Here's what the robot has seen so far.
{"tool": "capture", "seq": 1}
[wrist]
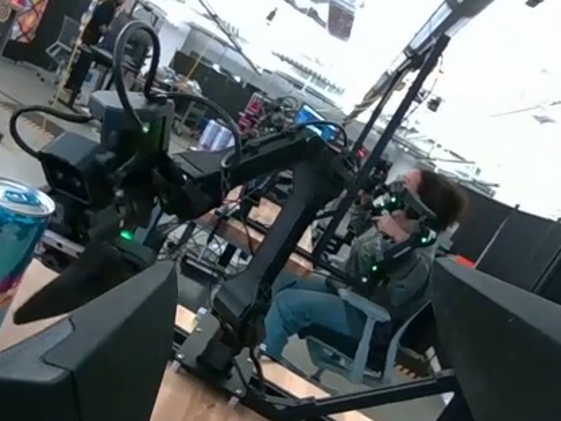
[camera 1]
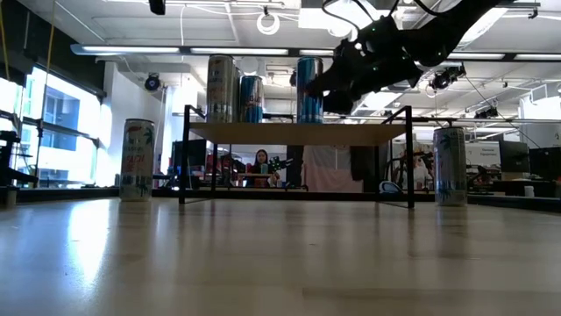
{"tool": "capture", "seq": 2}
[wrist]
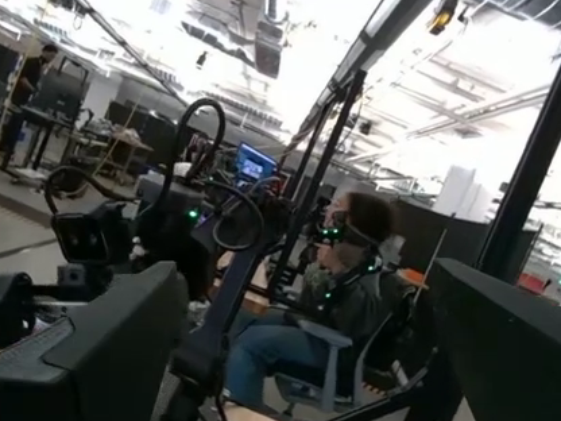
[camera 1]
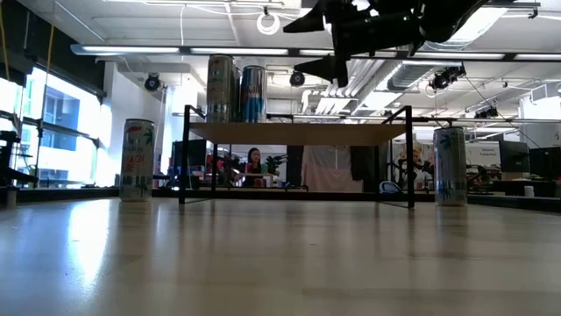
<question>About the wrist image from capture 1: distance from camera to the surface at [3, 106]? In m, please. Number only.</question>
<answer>4.34</answer>
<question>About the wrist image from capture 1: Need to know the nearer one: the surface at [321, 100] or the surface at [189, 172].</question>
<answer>surface at [189, 172]</answer>
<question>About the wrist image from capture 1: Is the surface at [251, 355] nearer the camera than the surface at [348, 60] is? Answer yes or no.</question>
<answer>yes</answer>
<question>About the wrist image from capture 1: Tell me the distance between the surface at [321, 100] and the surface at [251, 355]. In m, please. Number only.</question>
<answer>4.80</answer>
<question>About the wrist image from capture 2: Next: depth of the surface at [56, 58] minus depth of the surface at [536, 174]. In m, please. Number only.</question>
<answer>4.40</answer>
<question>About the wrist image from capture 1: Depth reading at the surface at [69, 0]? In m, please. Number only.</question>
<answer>5.16</answer>
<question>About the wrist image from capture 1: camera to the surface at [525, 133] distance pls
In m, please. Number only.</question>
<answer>4.58</answer>
